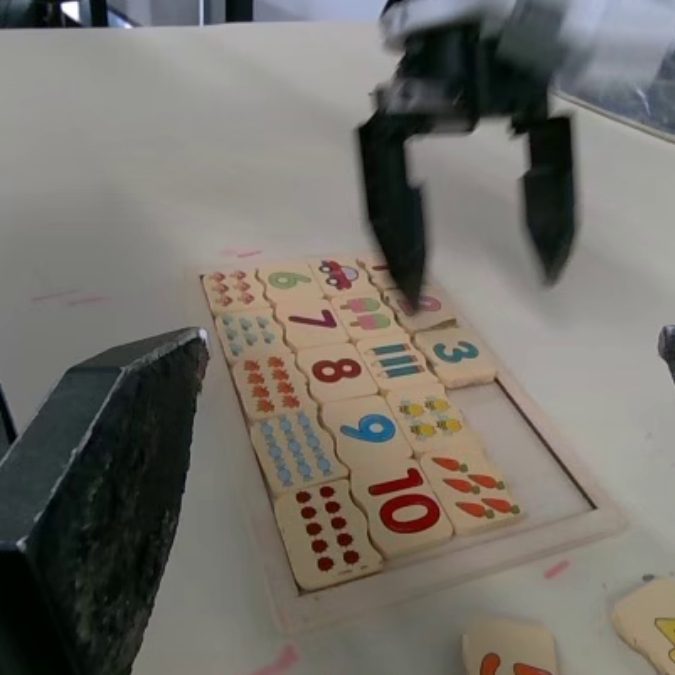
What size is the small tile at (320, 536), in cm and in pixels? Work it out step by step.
Actual size ≈ 2.7 cm
Edges: (287, 548), (365, 522)
Size in the image = √((365 - 287)² + (548 - 522)²) = 82 px
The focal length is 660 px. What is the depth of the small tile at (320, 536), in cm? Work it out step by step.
Distance from the camera = focal length × actual size / size in the image = 660 × 2.7 / 82 = 21.7 cm
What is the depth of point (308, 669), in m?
0.181
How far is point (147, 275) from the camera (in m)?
0.334
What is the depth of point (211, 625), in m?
0.188
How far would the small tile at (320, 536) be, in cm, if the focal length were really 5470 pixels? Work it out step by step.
Distance from the camera = focal length × actual size / size in the image = 5470 × 2.7 / 82 = 180.1 cm
